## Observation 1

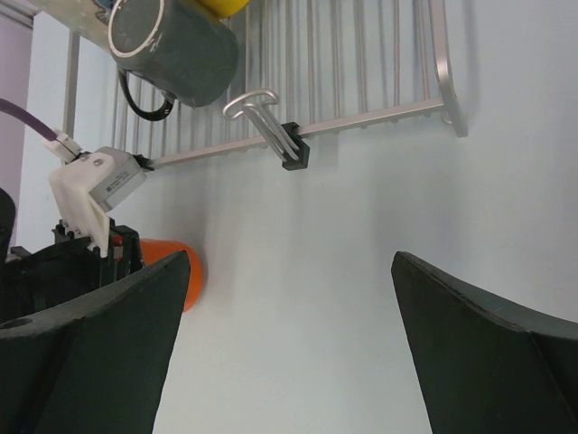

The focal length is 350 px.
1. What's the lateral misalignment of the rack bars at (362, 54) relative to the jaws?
Right: 66 mm.
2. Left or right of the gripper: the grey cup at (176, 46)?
Left.
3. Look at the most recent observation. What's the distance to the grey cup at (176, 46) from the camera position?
Approx. 294 mm.
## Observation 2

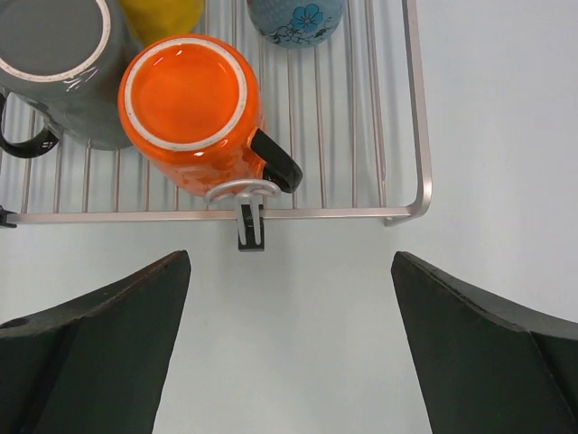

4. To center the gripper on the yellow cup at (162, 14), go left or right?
Left.
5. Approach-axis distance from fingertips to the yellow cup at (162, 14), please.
Approx. 208 mm.
